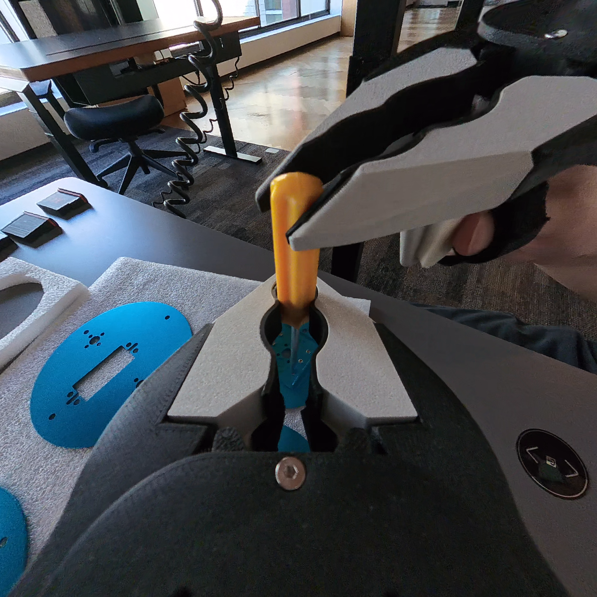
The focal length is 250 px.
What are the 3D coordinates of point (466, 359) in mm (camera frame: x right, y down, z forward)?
(128, 46, 191)

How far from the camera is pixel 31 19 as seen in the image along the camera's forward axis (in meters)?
1.334

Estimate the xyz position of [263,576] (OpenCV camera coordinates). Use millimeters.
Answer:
(-5, 43, 38)

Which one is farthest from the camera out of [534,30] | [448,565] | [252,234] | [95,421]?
[252,234]

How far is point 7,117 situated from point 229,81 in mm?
2610

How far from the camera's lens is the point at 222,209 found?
1597mm

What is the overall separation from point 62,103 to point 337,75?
10.423ft

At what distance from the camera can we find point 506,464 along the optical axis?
0.150 metres

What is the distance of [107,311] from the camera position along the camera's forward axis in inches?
9.25

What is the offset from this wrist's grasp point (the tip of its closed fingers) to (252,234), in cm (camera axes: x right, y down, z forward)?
(-26.2, -34.9, 127.3)

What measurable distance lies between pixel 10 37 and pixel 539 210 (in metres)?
3.775

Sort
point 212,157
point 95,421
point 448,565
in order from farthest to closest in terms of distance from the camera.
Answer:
point 212,157, point 95,421, point 448,565

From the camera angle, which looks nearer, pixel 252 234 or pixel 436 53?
pixel 436 53

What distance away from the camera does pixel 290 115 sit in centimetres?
258.4

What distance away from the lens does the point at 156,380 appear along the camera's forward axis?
0.074 metres

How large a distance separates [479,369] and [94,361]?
0.300m

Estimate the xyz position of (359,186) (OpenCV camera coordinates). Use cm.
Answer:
(1.6, -3.0, 6.7)

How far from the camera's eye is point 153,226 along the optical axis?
1.064 feet

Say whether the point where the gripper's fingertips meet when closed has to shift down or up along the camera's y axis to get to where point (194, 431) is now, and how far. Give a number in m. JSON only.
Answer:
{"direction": "down", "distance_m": 0.047}

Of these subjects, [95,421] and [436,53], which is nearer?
[436,53]

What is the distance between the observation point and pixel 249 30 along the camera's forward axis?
12.754 feet

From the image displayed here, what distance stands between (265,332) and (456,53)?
0.421 ft

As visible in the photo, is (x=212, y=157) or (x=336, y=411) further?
(x=212, y=157)

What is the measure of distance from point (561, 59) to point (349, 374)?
124 millimetres

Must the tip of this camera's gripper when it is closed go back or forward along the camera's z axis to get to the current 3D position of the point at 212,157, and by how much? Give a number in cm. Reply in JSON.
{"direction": "forward", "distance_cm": 190.8}

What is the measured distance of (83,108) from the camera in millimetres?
1435

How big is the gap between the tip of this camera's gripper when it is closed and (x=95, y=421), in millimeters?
174
